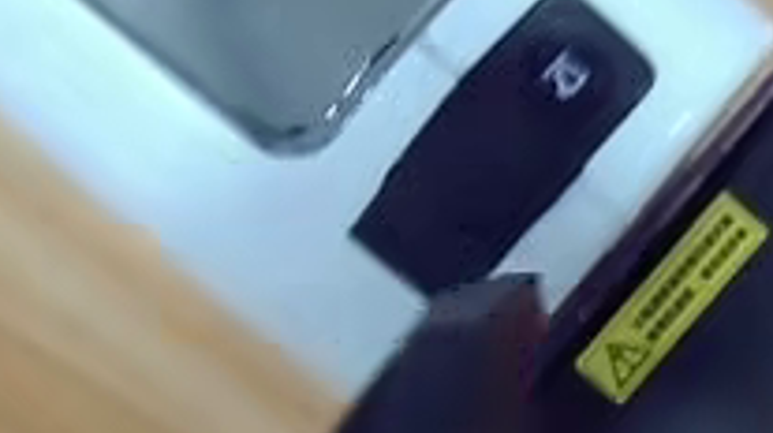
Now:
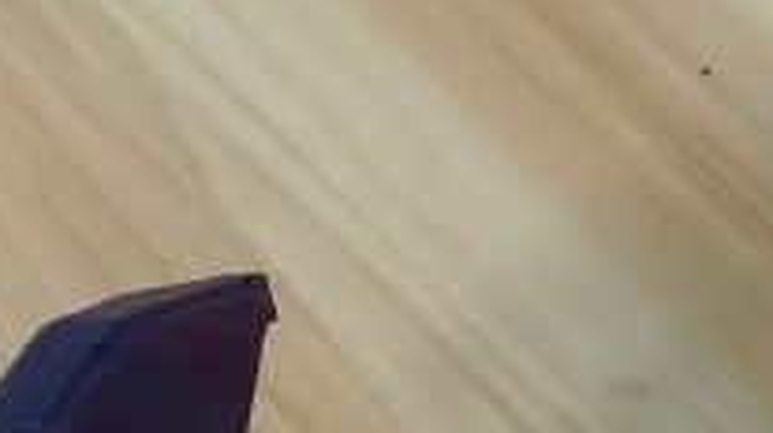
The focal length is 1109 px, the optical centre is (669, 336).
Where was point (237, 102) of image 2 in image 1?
out of view
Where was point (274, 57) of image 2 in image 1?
out of view
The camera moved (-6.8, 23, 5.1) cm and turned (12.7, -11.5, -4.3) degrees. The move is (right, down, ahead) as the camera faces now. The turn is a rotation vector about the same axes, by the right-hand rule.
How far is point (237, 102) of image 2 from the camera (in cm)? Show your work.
Same point in image 1: out of view, so can't triangulate
Estimated depth ≈ 31.6 cm
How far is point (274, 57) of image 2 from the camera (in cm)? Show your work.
Same point in image 1: out of view, so can't triangulate
Estimated depth ≈ 31.9 cm
